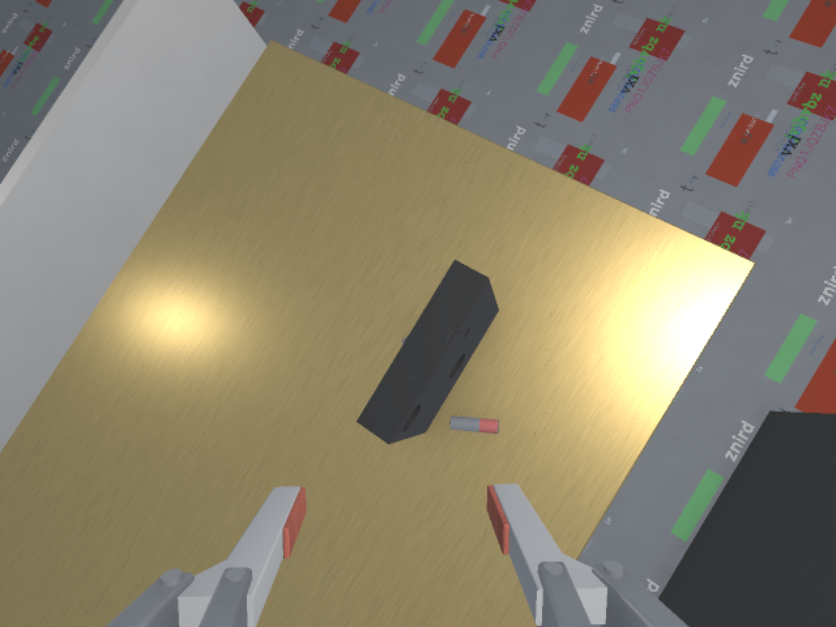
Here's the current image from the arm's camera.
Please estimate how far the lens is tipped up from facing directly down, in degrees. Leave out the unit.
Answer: 17
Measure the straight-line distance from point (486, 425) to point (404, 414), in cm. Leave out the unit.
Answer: 13.8
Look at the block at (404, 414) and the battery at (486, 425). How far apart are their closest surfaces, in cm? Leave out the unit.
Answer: 1.5
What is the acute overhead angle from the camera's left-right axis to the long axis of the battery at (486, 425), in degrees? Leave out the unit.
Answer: 4
